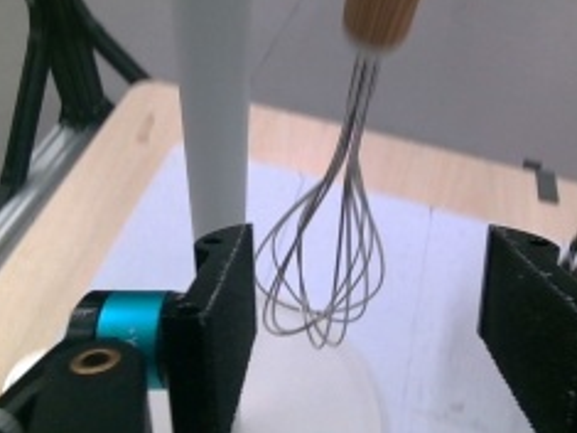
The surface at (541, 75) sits 67.1 inches from the camera.
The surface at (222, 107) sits 5.6 inches from the camera.
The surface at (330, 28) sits 69.1 inches from the camera.
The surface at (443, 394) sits 15.0 inches from the camera.
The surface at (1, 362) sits 15.3 inches from the camera.
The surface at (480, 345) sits 16.0 inches from the camera.
